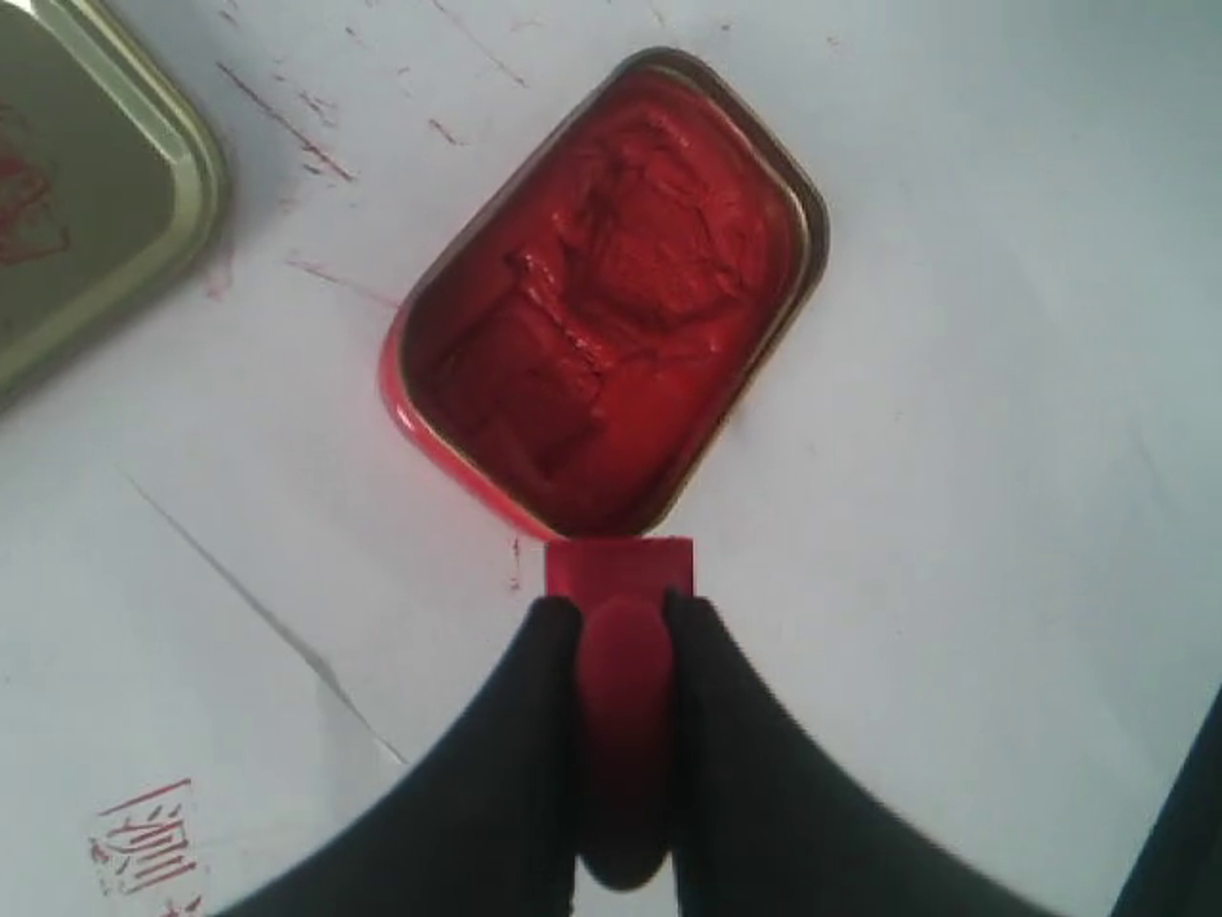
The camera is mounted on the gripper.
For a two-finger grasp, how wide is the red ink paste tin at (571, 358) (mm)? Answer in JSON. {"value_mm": 82}
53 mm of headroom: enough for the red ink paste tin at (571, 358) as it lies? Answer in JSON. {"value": true}
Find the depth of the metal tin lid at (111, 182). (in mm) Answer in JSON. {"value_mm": 204}
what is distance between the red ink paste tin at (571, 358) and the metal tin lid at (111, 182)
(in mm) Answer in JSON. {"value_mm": 110}
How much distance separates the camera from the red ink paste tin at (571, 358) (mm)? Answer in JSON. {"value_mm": 242}
